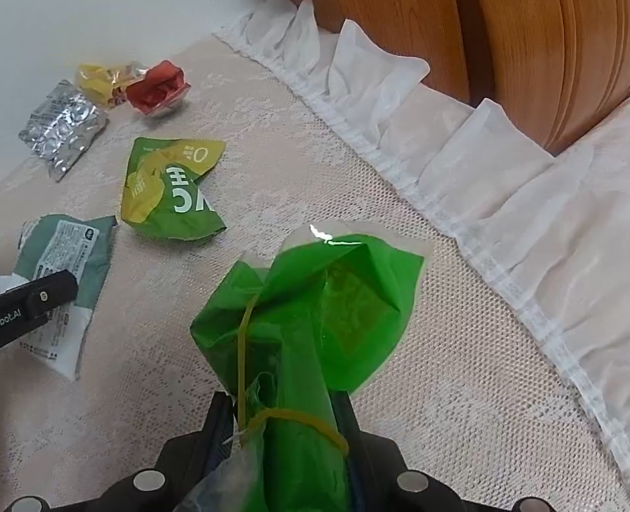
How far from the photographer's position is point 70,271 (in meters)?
0.213

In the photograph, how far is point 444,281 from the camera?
0.184 meters

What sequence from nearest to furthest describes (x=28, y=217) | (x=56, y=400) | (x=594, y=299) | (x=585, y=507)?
(x=585, y=507), (x=594, y=299), (x=56, y=400), (x=28, y=217)

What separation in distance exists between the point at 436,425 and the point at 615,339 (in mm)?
92

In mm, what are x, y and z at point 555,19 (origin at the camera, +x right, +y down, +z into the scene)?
(284, -283, 360)

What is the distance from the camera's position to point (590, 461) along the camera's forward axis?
0.412ft

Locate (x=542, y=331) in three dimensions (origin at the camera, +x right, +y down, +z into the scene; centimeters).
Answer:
(10.1, 3.0, 15.8)

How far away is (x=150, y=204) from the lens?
0.210m

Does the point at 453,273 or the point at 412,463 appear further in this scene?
the point at 453,273

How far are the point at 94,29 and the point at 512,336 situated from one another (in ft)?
1.291

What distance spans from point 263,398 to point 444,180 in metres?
0.159

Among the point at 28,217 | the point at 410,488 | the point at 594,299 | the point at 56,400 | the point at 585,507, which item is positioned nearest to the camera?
the point at 410,488

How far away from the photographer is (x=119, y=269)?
0.757 ft

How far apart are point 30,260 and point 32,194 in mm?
138

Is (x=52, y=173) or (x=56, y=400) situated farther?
(x=52, y=173)

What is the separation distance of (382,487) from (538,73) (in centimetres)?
48.3

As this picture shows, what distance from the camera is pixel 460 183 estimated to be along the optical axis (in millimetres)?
205

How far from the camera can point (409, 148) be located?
0.744ft

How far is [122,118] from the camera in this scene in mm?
318

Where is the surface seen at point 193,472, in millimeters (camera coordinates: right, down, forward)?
(-25, 45, 74)

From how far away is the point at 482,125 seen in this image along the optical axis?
0.220 meters

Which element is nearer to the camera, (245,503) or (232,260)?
(245,503)

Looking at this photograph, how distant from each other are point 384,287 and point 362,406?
7.5 cm
